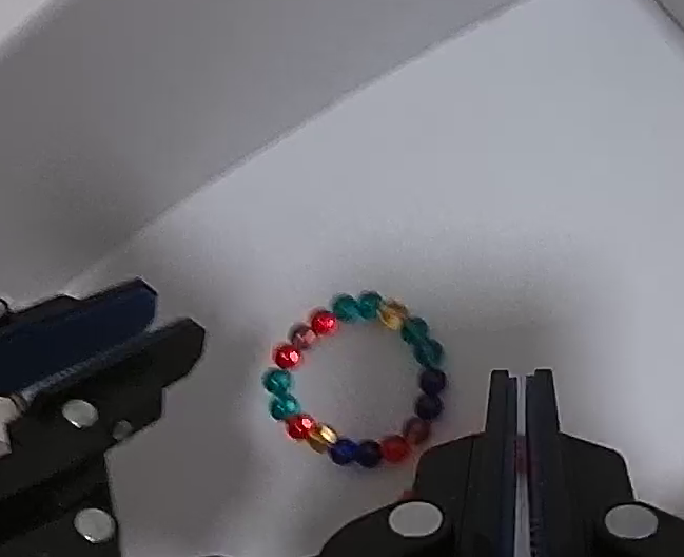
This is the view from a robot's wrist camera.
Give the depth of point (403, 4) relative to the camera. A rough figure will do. That's 9 inches.
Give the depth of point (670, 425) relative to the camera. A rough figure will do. That's 8 inches.
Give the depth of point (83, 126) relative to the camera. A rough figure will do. That's 9 inches.
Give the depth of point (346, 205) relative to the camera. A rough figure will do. That's 10 inches.
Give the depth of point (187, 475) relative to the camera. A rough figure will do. That's 10 inches.
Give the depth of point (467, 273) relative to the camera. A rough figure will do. That's 9 inches.
